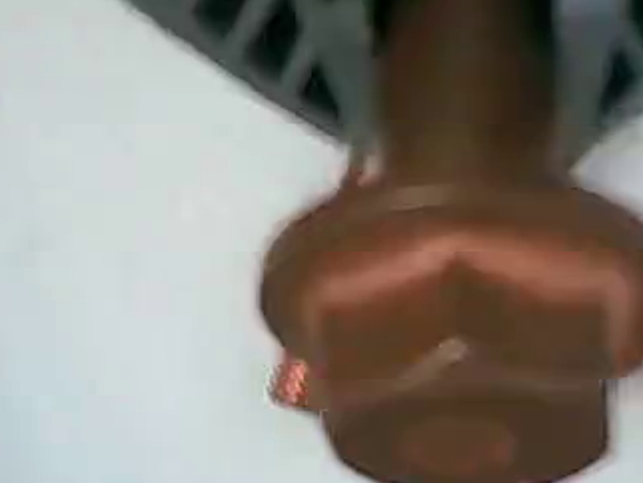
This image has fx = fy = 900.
If I'm looking through this camera, how far away is the copper bolt near 462,338?
Answer:
~69 mm
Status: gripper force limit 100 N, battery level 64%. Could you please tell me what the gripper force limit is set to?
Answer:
The gripper force limit is set to 100 N.
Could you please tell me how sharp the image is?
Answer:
Rather blurry and soft.
checking depth order, the spot at 54,176 or the spot at 400,340 nearer the camera?
Answer:
the spot at 400,340
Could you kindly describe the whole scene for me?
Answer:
A large brownish, copper-coloured bolt fills much of the right side of the view, with its head towards the bottom and its shank going up between grey ribbed gripper fingers. A small, shiny reddish-copper bit shows at the left edge of the head. The background is a plain, pale surface.
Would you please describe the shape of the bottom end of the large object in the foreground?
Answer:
It is a chunky, faceted head that looks hexagonal, with a wider round flange above it.
